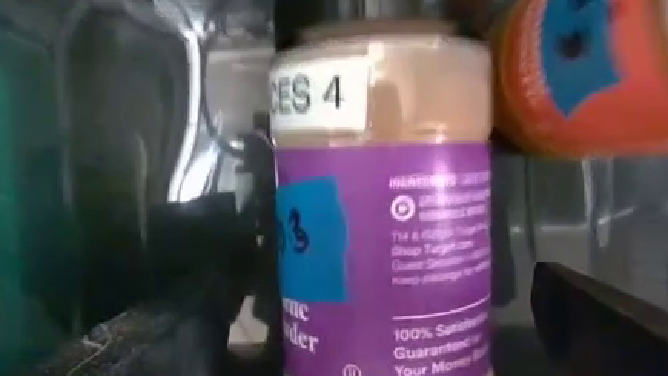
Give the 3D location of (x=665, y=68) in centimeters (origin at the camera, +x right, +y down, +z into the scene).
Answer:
(4.7, -1.7, 6.9)

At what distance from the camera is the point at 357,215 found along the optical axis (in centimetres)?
8.7

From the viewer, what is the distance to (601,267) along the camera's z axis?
0.147m

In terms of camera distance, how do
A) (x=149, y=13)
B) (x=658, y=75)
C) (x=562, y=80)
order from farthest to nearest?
(x=149, y=13) > (x=562, y=80) > (x=658, y=75)

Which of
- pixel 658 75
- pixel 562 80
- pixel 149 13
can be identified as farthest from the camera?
pixel 149 13

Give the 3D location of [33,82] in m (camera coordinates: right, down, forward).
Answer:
(-0.079, -0.028, 0.133)

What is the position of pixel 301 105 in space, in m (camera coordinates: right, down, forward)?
(-0.006, -0.015, 0.091)

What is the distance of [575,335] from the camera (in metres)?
0.088

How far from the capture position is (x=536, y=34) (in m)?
0.100

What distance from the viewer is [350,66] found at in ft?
0.281

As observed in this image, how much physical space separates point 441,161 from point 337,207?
0.78 inches

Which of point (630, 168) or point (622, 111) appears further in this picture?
point (630, 168)

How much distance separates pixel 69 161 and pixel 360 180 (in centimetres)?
8.9

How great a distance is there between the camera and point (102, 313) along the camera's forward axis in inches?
5.39

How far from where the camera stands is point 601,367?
81 mm

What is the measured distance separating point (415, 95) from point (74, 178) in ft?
0.321

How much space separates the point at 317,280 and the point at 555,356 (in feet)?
0.163

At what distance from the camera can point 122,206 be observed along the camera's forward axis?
0.449ft

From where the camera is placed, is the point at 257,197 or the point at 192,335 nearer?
the point at 192,335

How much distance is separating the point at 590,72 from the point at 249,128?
0.282 ft

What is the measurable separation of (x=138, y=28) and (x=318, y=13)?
67 mm

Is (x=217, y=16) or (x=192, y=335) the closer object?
(x=192, y=335)

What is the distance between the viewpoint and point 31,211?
0.419ft
